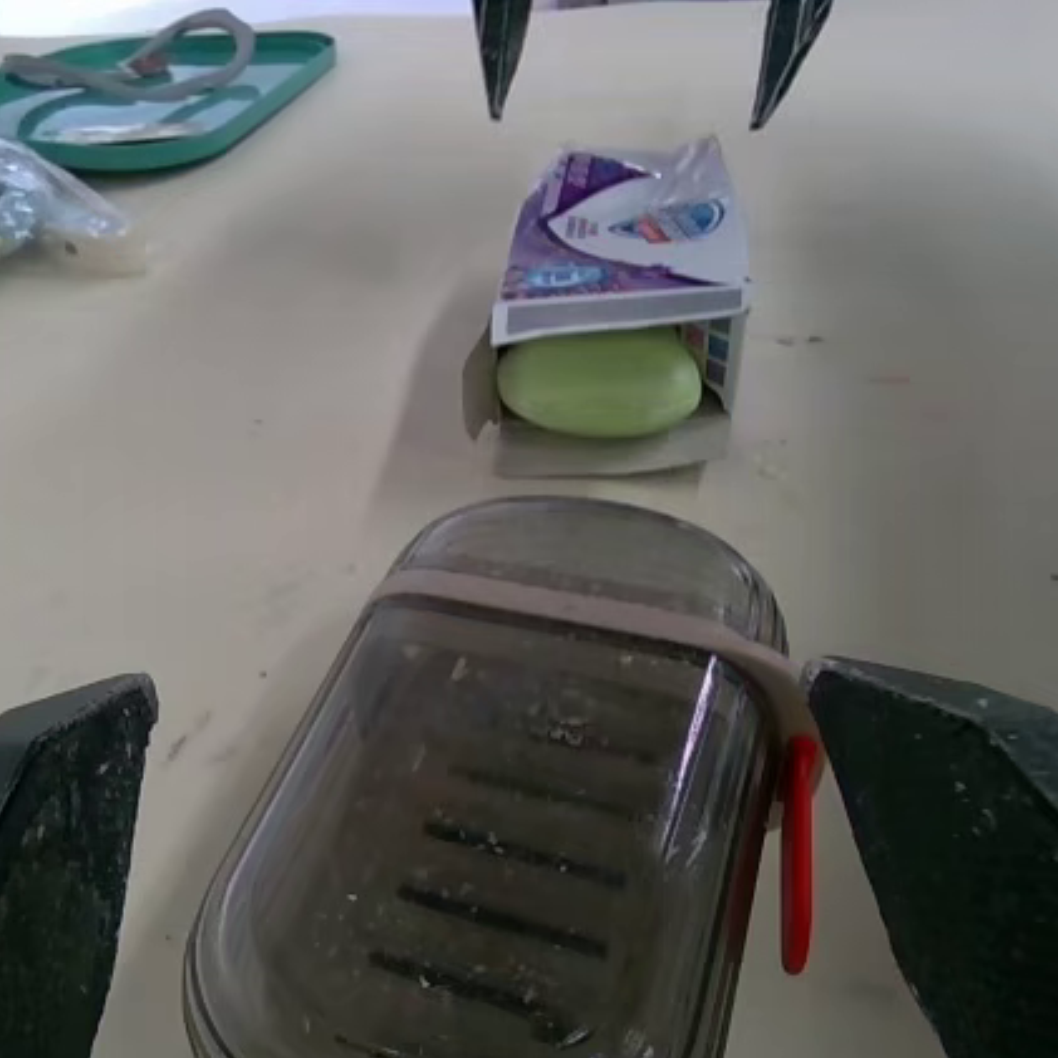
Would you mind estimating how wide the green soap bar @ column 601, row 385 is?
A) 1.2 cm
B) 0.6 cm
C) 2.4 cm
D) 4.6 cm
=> C
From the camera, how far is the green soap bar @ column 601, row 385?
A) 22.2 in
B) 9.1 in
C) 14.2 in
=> B
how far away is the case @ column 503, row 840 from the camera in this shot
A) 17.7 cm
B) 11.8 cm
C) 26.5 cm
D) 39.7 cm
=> B
